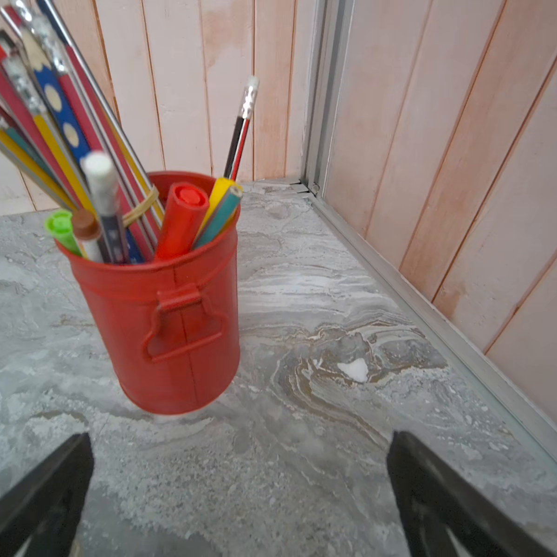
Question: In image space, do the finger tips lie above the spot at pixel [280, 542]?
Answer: Yes.

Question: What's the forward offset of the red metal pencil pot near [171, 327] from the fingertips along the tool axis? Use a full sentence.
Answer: Moving straight along its axis, the tool tip reaches the level of the red metal pencil pot near [171, 327] after 6 cm.

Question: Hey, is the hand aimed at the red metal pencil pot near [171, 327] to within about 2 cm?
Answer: No.

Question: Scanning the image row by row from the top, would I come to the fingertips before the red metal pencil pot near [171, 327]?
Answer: No.

